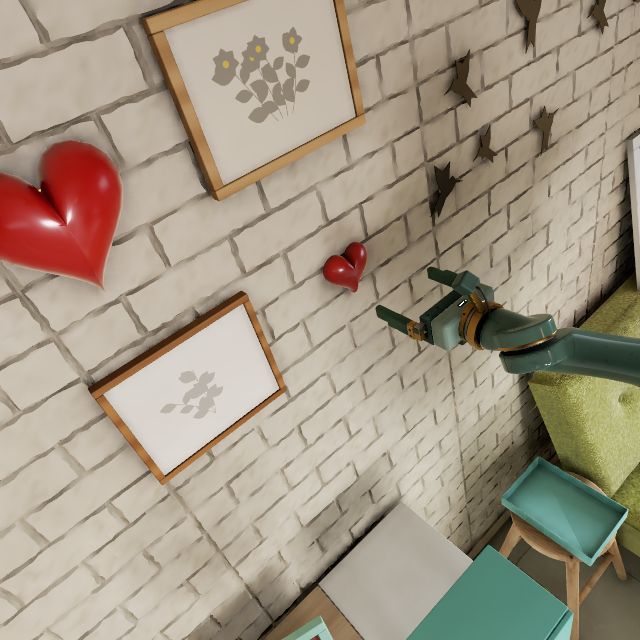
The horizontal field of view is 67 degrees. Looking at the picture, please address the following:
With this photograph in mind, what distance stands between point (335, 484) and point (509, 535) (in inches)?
31.77

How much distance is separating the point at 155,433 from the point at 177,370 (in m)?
0.107

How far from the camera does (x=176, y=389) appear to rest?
0.743 metres

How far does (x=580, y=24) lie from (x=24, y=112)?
1.145 m

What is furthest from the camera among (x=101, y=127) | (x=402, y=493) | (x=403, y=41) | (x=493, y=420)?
(x=493, y=420)

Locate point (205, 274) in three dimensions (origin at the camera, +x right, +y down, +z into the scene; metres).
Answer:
(-0.170, -0.068, 0.721)

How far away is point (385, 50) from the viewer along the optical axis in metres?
0.784

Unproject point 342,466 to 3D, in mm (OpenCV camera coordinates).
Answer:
(52, 337, 1118)

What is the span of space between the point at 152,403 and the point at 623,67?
1415 millimetres

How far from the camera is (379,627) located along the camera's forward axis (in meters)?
1.084

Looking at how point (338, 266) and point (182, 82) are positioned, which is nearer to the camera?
point (182, 82)

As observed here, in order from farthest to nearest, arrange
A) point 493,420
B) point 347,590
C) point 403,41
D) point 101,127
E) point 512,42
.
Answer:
1. point 493,420
2. point 347,590
3. point 512,42
4. point 403,41
5. point 101,127

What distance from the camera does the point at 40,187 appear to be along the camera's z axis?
1.770 ft

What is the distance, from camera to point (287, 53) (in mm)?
661

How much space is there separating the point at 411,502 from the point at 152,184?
1.142m

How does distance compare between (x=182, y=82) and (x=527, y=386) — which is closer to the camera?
(x=182, y=82)

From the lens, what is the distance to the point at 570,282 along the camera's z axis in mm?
1538

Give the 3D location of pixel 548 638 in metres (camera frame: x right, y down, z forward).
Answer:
(0.372, 0.519, 0.792)

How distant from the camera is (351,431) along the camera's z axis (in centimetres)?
108.9

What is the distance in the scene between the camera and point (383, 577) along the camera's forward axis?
1.165 meters

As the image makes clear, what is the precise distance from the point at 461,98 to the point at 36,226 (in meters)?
0.774

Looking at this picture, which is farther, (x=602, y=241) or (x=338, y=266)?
(x=602, y=241)

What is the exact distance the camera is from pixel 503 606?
841mm
